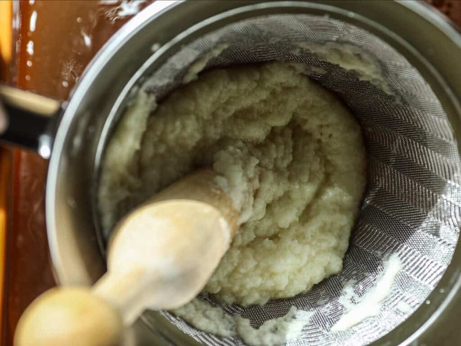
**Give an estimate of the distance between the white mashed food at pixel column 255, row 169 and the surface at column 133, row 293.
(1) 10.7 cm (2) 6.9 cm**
(1)

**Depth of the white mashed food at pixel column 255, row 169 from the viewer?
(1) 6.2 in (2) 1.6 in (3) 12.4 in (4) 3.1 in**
(3)

